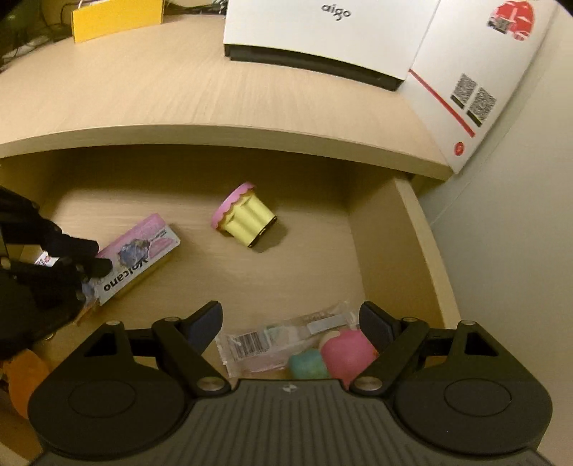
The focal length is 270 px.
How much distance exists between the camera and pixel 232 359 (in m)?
0.186

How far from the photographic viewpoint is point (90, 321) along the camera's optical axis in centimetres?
16.9

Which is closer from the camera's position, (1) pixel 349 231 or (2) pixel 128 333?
(2) pixel 128 333

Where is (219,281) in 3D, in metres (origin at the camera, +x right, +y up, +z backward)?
(-0.061, -0.028, -0.218)

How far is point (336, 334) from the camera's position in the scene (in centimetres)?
17.2

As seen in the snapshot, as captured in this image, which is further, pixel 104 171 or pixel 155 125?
pixel 104 171

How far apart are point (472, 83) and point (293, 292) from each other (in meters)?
0.230

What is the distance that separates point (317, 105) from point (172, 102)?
108mm

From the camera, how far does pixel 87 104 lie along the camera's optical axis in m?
0.142

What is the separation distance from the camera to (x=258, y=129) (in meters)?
0.152

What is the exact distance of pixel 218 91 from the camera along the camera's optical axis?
16.9 cm

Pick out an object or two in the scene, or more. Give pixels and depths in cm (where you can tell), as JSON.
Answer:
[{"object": "clear wrapper", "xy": [271, 340]}, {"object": "pink toy", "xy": [347, 351], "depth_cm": 16.4}, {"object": "open wooden drawer", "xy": [423, 251], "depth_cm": 16.1}, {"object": "pink-topped yellow cupcake toy", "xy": [247, 218], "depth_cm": 21.4}, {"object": "yellow box", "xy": [114, 18]}]

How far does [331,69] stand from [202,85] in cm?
13.4

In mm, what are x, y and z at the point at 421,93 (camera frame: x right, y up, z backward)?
(124, 149, -201)

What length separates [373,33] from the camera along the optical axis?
0.186 metres

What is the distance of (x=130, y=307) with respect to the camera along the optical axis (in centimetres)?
18.6

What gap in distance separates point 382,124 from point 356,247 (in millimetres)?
124

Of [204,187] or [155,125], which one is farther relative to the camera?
[204,187]
